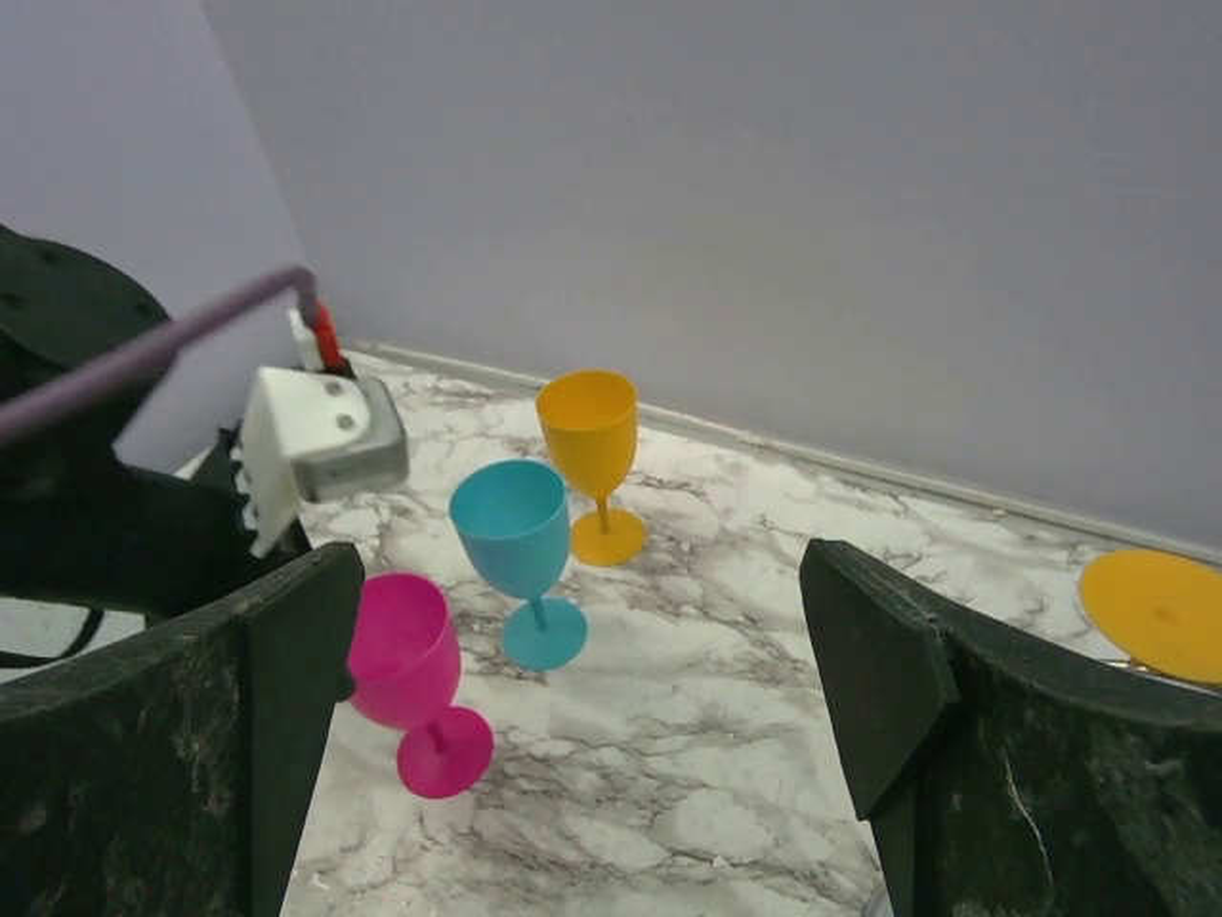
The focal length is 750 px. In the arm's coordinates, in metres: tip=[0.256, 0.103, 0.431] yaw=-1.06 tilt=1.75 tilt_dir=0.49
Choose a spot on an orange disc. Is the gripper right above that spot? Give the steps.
Orange disc: pixel (1156, 602)
Spot straight below the gripper: below the picture
Gap right in the picture ≈ 0.237 m
Gap up in the picture ≈ 0.107 m
Picture right, in the arm's axes = (cos(yaw), sin(yaw)) = (cos(-1.06), sin(-1.06)) = (0.489, -0.872)
Picture up, in the arm's axes = (-sin(yaw), cos(yaw)) = (0.872, 0.489)
Move = gap right × picture right + gap up × picture up = 0.237 × (0.489, -0.872) + 0.107 × (0.872, 0.489) = (0.209, -0.154) m
New position = tip + move = (0.256, 0.103) + (0.209, -0.154) = (0.465, -0.051) m
Distance to move = √(0.209² + (-0.154)²) = 0.260 m
Lined up (within 0.02 m)? 0.260 ≥ 0.02, so no
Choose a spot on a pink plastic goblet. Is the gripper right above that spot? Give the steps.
Pink plastic goblet: pixel (409, 625)
Spot straight below the gripper: below the picture
Gap right in the picture ≈ -0.158 m
Gap up in the picture ≈ 0.221 m
Picture right, in the arm's axes = (cos(yaw), sin(yaw)) = (cos(-1.06), sin(-1.06)) = (0.489, -0.872)
Picture up, in the arm's axes = (-sin(yaw), cos(yaw)) = (0.872, 0.489)
Move = gap right × picture right + gap up × picture up = -0.158 × (0.489, -0.872) + 0.221 × (0.872, 0.489) = (0.115, 0.246) m
New position = tip + move = (0.256, 0.103) + (0.115, 0.246) = (0.371, 0.349) m
Distance to move = √(0.115² + 0.246²) = 0.272 m
Lined up (within 0.02 m)? 0.272 ≥ 0.02, so no
